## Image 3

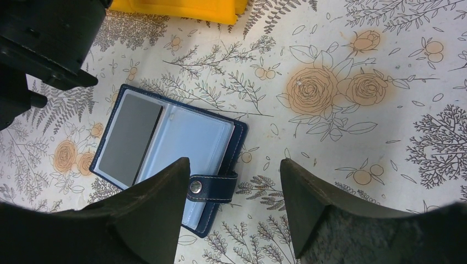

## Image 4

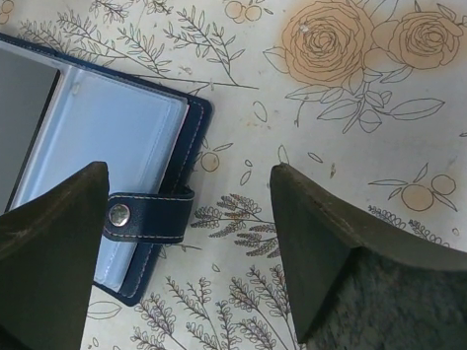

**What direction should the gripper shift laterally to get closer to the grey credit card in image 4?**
Left.

